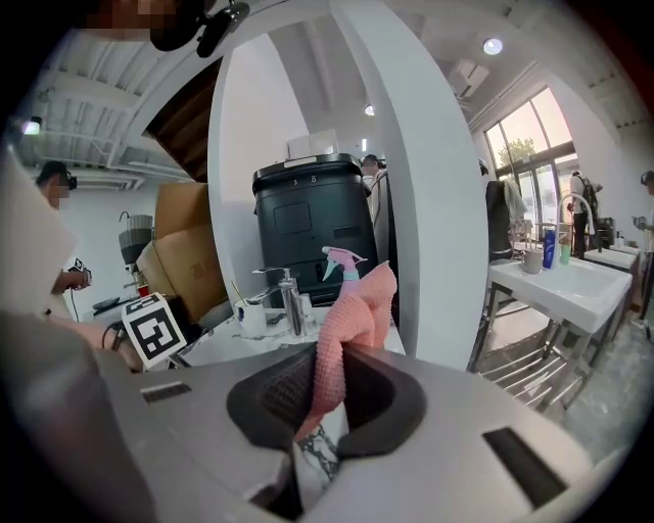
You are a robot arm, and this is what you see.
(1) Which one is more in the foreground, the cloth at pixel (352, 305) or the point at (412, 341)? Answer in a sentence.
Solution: For the cloth at pixel (352, 305) versus the point at (412, 341), closer to the camera is the cloth at pixel (352, 305).
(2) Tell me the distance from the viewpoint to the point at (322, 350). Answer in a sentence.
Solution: The z-distance from the camera to the point at (322, 350) is 9.4 cm.
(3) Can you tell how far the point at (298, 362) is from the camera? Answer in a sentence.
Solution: From where the picture was taken, the point at (298, 362) is about 7.8 cm away.
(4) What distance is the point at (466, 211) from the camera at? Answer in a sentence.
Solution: Along the camera's viewing axis, the point at (466, 211) is 29.2 cm out.
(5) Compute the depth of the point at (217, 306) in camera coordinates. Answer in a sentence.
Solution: The point at (217, 306) has a depth from the camera of 79.6 cm.
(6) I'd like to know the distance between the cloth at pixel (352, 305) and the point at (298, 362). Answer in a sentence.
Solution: The point at (298, 362) lies at a distance from the cloth at pixel (352, 305) of about 4.9 cm.
